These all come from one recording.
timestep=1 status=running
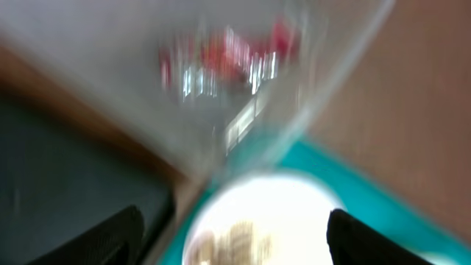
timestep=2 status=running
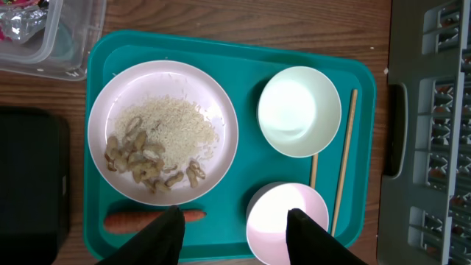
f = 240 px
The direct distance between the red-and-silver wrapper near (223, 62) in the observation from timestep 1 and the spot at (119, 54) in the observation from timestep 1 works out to 99mm.
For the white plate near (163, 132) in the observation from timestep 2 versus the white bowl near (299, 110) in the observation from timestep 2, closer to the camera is the white plate.
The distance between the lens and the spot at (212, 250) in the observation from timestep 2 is 344mm.
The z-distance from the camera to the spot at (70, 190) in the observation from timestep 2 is 305mm.
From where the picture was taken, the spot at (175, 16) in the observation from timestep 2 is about 317mm away.
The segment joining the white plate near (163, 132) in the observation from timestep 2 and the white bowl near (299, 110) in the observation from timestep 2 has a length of 199mm.
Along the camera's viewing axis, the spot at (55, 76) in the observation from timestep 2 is 289mm out.
